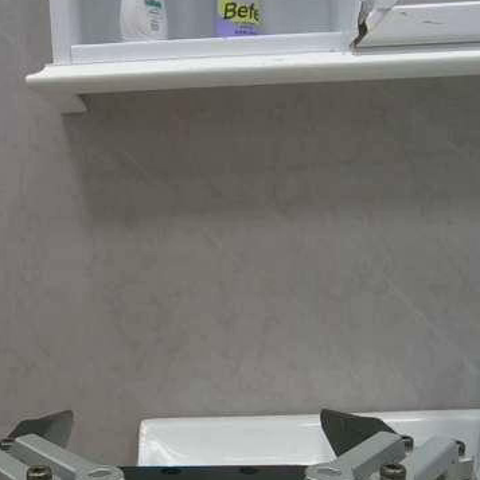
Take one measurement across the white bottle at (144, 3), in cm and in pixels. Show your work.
True size ≈ 4.1 cm
Edges: (122, 5), (165, 3)
Size in pixels = sqrt((165 - 122)^2 + (5 - 3)^2) = 43 px
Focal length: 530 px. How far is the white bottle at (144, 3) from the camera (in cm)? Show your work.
Distance = focal length * true size / size in pixels = 530 * 4.1 / 43 = 50.5 cm
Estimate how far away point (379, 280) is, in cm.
61.1
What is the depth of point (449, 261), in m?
0.605
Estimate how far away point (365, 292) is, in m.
0.614
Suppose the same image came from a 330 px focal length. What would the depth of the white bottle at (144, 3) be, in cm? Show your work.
Distance = focal length * true size / size in pixels = 330 * 4.1 / 43 = 31.5 cm
